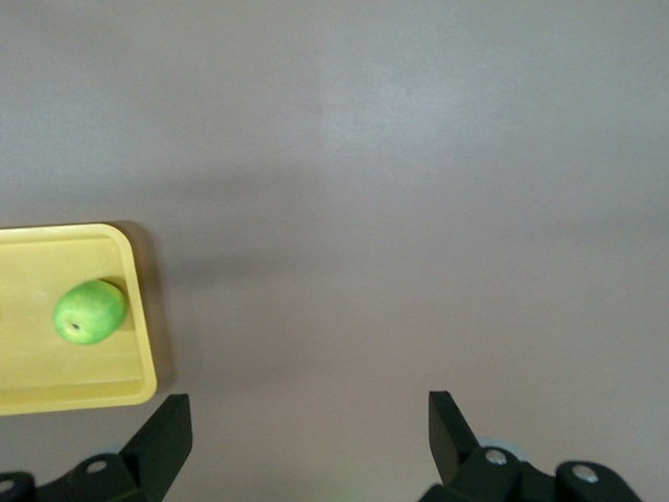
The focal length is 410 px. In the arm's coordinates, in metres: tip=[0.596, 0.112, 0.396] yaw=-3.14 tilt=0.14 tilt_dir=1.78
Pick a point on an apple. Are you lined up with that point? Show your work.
Apple: pixel (90, 310)
Going straight down, the gripper lands at: (317, 222)
Offset right in the image ≈ -0.281 m
Offset up in the image ≈ -0.092 m
Image right, in the arm's axes = (cos(yaw), sin(yaw)) = (cos(-3.14), sin(-3.14)) = (-1.000, -0.002)
Image up, in the arm's axes = (-sin(yaw), cos(yaw)) = (0.002, -1.000)
Move = offset right × image right + offset up × image up = -0.281 × (-1.000, -0.002) + (-0.092) × (0.002, -1.000) = (0.281, 0.093) m
Goal = tip + move = (0.596, 0.112) + (0.281, 0.093) = (0.877, 0.205) m
Length of the move = √(0.281² + 0.093²) = 0.296 m
Lined up (within 0.02 m)? 0.296 ≥ 0.02, so no
